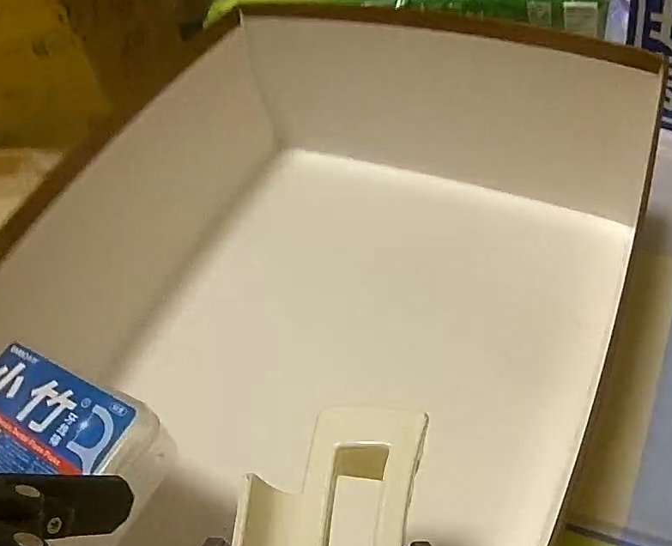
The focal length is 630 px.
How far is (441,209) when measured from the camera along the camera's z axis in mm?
382

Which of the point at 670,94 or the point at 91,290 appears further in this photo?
the point at 670,94

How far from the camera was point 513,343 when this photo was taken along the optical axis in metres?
0.312

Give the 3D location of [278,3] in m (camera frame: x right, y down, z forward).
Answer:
(-0.032, -0.161, 0.355)

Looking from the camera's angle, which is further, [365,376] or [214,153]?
[214,153]

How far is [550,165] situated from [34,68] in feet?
3.067

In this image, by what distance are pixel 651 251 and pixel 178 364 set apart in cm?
27.4

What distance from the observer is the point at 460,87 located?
342 millimetres

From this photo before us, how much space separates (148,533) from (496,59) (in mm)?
293

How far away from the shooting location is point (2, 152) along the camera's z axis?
1.098 m

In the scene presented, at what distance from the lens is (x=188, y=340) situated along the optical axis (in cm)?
34.5

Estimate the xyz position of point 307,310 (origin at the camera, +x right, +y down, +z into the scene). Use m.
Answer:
(-0.015, 0.020, 0.346)

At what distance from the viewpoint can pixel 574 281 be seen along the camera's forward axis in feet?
1.090

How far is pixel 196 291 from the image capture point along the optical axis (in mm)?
370

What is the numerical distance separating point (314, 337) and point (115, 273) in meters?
0.111

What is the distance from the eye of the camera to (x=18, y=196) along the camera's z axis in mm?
984

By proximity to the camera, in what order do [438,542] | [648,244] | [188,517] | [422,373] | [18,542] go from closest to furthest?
[18,542], [438,542], [188,517], [422,373], [648,244]
